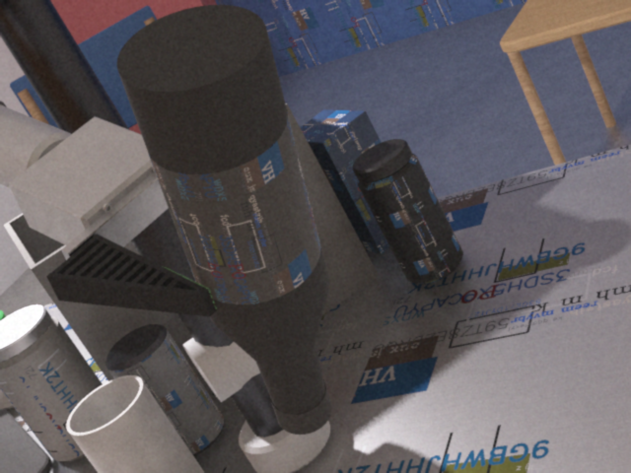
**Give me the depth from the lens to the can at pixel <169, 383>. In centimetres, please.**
98.5 centimeters

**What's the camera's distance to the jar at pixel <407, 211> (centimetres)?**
104.4 centimeters

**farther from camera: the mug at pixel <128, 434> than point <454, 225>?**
no

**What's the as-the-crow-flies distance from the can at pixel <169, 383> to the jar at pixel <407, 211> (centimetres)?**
28.6 centimeters

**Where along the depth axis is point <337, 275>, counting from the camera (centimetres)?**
113.5 centimeters

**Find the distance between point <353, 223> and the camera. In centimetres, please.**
120.1 centimeters

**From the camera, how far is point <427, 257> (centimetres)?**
106.7 centimeters

